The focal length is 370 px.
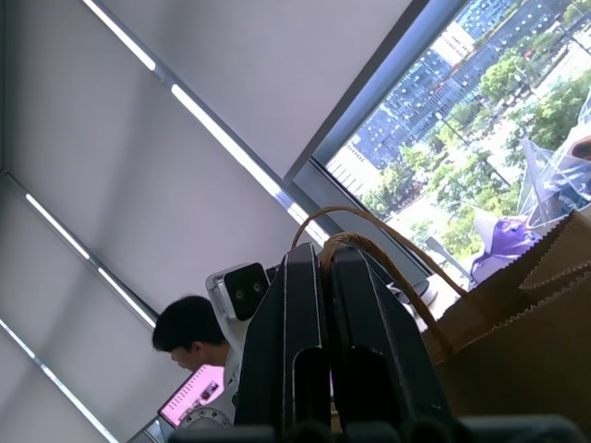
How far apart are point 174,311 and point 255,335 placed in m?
0.979

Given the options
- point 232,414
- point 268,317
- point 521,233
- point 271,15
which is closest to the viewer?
point 268,317

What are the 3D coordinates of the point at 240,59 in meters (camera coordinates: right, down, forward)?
(-0.137, -0.449, 1.005)

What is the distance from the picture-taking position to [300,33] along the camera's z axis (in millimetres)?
864

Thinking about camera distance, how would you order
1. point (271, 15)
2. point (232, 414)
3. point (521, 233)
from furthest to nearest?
point (271, 15) > point (521, 233) > point (232, 414)

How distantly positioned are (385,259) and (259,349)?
0.072 m

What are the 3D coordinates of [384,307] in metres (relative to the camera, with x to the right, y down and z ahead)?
(0.019, 0.017, 0.072)

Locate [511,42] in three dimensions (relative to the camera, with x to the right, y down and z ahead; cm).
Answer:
(57.1, -46.3, 93.2)

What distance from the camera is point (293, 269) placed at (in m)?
0.082

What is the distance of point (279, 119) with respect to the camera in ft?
3.380

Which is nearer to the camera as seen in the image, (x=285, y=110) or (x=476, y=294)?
(x=476, y=294)

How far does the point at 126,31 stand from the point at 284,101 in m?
0.677

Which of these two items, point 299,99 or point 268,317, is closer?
point 268,317

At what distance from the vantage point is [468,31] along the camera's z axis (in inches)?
37.67

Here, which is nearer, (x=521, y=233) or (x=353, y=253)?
(x=353, y=253)

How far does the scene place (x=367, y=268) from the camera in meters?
0.081

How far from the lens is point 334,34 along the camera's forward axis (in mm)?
819

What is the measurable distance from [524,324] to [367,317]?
0.062 metres

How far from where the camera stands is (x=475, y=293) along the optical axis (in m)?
0.200

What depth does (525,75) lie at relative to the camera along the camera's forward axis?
95.7 centimetres

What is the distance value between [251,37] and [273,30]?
0.075 meters

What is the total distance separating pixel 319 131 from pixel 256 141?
28.6cm

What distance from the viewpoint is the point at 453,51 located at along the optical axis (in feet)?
3.266
